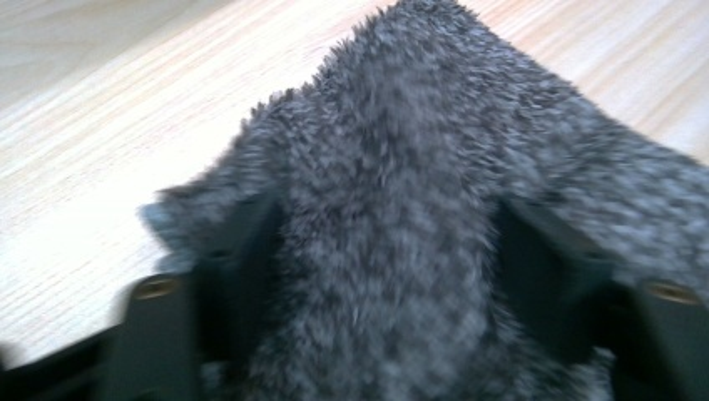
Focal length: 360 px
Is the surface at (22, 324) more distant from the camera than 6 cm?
Yes
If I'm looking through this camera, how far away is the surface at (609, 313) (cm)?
6.7 cm
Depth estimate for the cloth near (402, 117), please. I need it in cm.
11.1 cm
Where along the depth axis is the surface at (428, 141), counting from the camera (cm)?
10.8 cm
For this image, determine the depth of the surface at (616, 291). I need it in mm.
67 mm
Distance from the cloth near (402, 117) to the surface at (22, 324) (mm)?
125 mm
